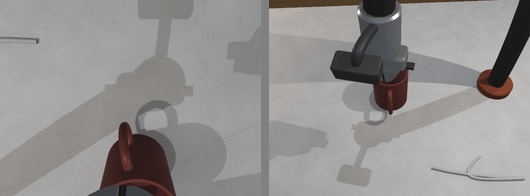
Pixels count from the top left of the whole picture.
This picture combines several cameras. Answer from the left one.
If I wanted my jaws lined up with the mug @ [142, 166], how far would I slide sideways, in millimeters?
Right by 14mm.

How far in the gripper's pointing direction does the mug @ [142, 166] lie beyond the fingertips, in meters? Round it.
0.09m.

